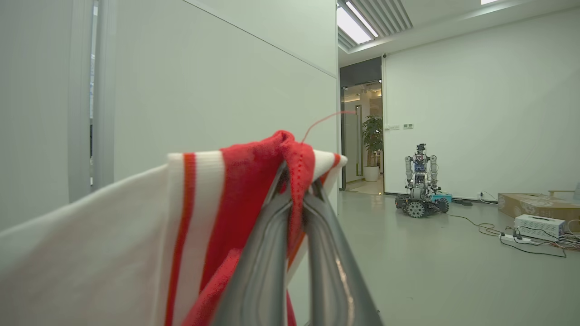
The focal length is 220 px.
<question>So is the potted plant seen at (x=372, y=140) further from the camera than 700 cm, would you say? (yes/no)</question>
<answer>no</answer>
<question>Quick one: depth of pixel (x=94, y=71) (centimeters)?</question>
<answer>It's about 38.6 cm away.</answer>
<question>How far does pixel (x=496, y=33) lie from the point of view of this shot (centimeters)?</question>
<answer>257.5 cm, roughly.</answer>
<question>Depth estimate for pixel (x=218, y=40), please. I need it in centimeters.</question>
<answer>Its depth is about 55.7 cm.</answer>
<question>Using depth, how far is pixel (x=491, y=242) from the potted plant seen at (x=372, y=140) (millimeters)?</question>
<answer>About 2596 mm apart.</answer>
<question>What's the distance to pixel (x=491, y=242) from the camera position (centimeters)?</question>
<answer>I'd estimate 175.6 cm.</answer>
